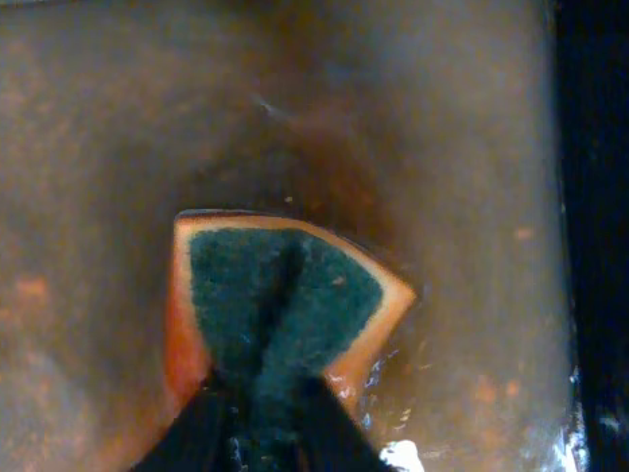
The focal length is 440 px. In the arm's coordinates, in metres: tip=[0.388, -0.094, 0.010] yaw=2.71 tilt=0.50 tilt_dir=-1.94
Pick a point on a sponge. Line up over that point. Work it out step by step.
Sponge: at (287, 290)
Going straight down, the gripper lands at: (259, 385)
Gap right in the picture ~ 0.006 m
Gap up in the picture ~ 0.021 m
Picture right, in the arm's axes = (cos(yaw), sin(yaw)) = (cos(2.71), sin(2.71)) = (-0.908, 0.418)
Picture up, in the arm's axes = (-sin(yaw), cos(yaw)) = (-0.418, -0.908)
Move = gap right * picture right + gap up * picture up = 0.006 * (-0.908, 0.418) + 0.021 * (-0.418, -0.908) = (-0.014, -0.017) m
Goal = tip + move = (0.388, -0.094) + (-0.014, -0.017) = (0.374, -0.111) m
Distance to move = sqrt((-0.014)**2 + (-0.017)**2) = 0.022 m
Lined up to begin with (within 0.02 m)? 0.022 >= 0.02, so no
